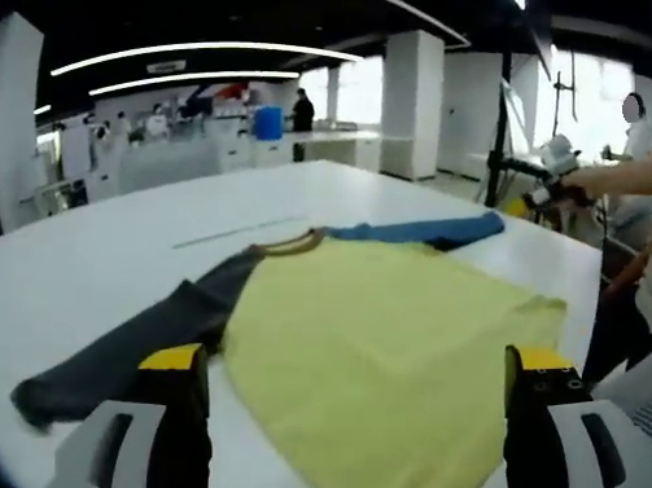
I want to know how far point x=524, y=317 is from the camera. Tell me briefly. About 0.9 ft from the camera.
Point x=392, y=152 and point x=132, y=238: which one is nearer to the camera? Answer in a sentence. Point x=132, y=238 is closer.
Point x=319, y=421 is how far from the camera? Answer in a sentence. Its depth is about 0.6 ft.
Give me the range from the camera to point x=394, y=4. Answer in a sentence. It's about 8.2 ft away.
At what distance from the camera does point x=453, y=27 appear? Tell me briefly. 9.8 ft from the camera.
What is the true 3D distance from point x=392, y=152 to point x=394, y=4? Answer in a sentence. My estimate is 7.9 ft.
